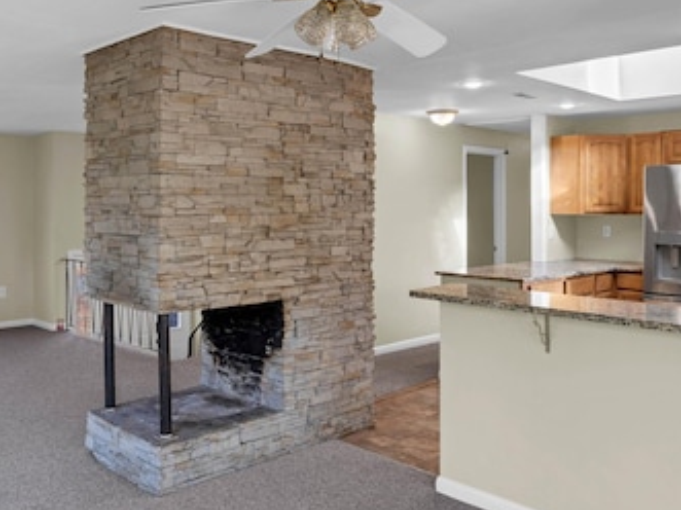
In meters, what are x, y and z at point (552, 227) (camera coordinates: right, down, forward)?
(1.95, -0.28, 6.61)

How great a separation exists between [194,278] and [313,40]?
1527 mm

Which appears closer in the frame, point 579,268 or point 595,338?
point 595,338

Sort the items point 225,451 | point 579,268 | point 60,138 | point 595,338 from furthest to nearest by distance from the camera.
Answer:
point 60,138 → point 579,268 → point 225,451 → point 595,338

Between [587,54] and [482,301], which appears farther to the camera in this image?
[587,54]

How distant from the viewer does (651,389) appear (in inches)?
112

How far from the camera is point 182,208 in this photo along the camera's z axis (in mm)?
3248

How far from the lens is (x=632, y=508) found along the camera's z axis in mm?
2905

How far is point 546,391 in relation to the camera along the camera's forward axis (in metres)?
3.12

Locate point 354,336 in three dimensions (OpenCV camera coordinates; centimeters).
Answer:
(7, 49, 426)

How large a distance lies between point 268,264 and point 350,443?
121cm

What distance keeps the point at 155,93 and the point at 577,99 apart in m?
3.71

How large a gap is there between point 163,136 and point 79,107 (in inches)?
107

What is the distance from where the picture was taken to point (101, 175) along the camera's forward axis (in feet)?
11.6

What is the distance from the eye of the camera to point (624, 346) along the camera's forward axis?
114 inches

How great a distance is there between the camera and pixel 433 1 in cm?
286

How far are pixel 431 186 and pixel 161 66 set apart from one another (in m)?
4.03

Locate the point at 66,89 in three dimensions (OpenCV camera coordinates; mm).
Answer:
(-1966, -1189, 4588)

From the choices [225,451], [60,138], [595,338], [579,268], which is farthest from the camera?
[60,138]

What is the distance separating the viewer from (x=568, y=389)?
3.05m

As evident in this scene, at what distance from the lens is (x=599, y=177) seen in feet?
20.7

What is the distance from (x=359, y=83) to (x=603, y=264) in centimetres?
332

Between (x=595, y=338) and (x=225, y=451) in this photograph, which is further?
(x=225, y=451)
